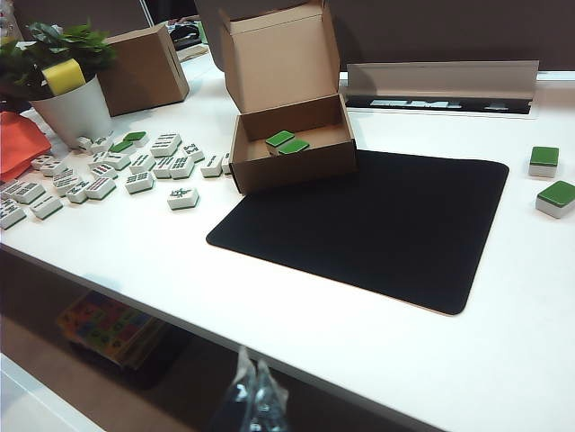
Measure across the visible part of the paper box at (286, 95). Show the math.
Real size ≈ 19.5 cm
Edges: (235, 102), (337, 89)
Size in the image = sqrt((337 - 235)^2 + (102 - 89)^2) = 103 px
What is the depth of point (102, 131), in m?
0.978
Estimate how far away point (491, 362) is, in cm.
37.7
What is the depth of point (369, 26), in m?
0.852
